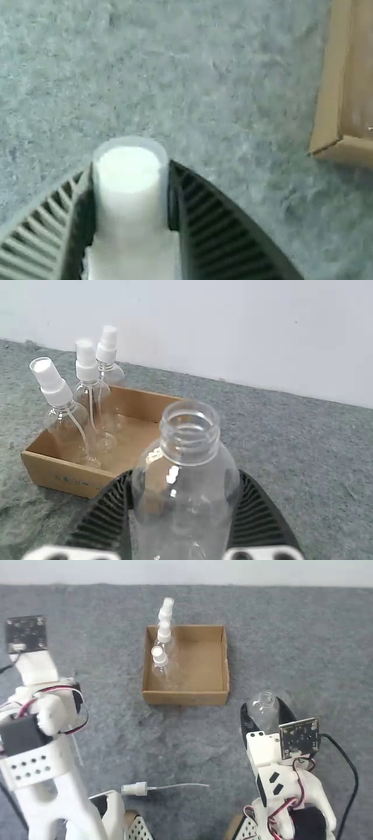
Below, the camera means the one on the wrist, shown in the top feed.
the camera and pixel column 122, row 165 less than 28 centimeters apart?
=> yes
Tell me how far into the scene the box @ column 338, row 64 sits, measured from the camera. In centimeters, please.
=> 27.2 centimeters
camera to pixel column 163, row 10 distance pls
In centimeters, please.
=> 30.6 centimeters
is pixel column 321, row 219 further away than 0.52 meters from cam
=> no
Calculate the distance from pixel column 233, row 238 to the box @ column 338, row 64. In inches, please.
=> 7.8 inches
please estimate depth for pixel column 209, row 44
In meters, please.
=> 0.305 meters
